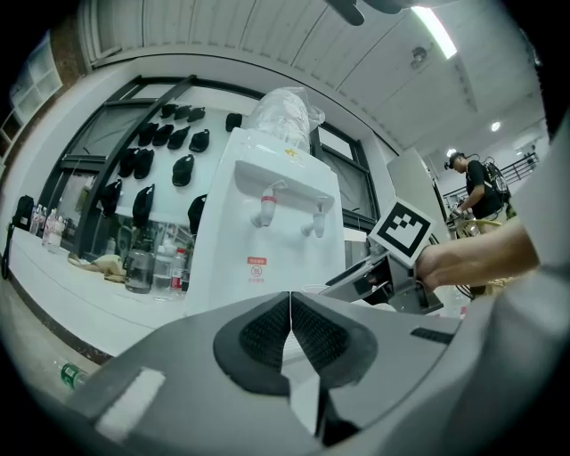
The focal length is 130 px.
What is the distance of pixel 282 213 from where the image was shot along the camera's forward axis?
0.274 m

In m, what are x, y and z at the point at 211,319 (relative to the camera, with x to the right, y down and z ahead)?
(-0.045, 0.056, 0.064)

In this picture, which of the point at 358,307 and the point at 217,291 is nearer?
the point at 358,307

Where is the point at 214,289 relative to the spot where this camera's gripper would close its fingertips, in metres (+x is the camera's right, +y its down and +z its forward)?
(-0.108, 0.034, 0.051)

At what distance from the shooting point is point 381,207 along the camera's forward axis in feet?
4.672

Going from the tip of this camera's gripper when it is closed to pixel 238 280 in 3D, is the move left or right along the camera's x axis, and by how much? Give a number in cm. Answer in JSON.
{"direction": "left", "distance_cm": 8.5}

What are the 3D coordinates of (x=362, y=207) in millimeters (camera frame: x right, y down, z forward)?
(854, -218, 1408)

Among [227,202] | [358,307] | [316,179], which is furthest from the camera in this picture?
[316,179]

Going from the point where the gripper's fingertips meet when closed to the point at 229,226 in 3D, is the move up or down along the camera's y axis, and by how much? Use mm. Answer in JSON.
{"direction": "up", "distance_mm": 53}

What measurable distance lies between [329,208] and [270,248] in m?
0.178

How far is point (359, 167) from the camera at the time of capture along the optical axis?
5.153 feet

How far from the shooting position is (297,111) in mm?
425

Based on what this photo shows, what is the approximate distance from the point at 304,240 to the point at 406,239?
19.0 cm

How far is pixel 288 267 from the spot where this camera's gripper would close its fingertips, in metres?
0.139

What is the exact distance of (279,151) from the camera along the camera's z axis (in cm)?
26.5

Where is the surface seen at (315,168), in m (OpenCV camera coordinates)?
(0.070, -0.141, 0.312)

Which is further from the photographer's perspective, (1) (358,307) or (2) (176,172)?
(2) (176,172)

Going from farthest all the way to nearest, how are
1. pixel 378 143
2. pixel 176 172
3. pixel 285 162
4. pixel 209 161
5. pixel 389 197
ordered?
1. pixel 378 143
2. pixel 389 197
3. pixel 209 161
4. pixel 176 172
5. pixel 285 162

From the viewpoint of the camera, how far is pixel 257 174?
0.789 feet

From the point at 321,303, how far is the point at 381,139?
2.843 metres

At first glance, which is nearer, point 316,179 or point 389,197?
point 316,179

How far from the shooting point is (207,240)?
0.548ft

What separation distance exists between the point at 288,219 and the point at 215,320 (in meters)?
0.228

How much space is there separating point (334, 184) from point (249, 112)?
1486 millimetres

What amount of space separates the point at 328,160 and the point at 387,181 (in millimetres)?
799

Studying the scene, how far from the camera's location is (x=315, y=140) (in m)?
1.328

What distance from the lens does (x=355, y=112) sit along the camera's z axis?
1.527 meters
